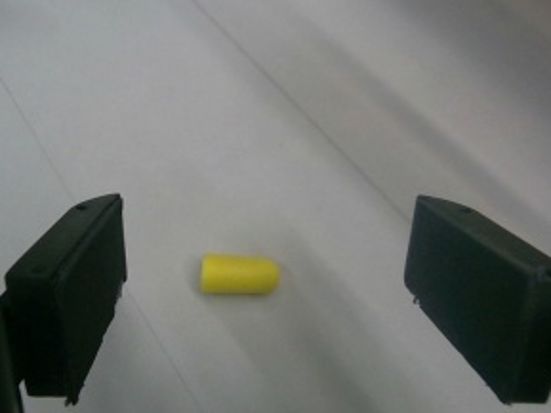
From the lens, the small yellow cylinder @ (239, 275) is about 12.8cm away.
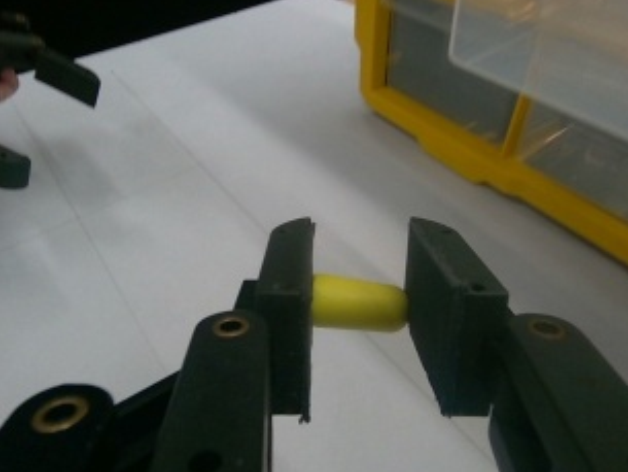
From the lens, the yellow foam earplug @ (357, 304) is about 8.5cm away.
